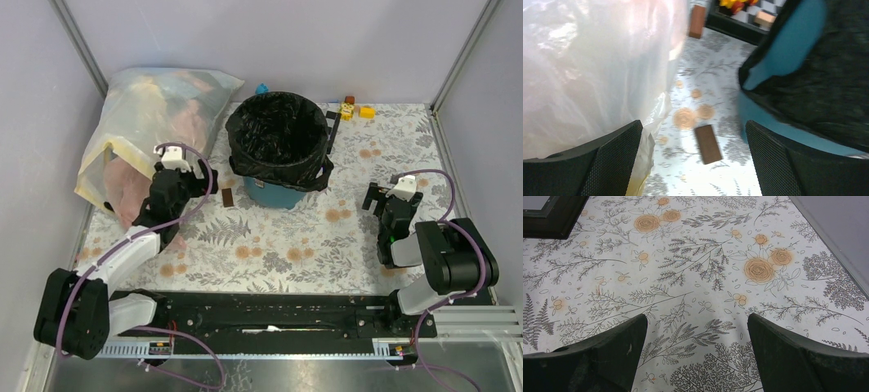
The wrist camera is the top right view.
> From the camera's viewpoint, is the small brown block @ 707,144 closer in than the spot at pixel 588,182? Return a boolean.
false
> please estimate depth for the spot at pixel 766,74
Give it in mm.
roughly 190 millimeters
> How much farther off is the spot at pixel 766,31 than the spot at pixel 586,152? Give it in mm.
roughly 322 millimeters
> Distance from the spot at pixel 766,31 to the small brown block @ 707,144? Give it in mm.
roughly 293 millimeters
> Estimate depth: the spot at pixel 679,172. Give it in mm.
roughly 269 millimeters
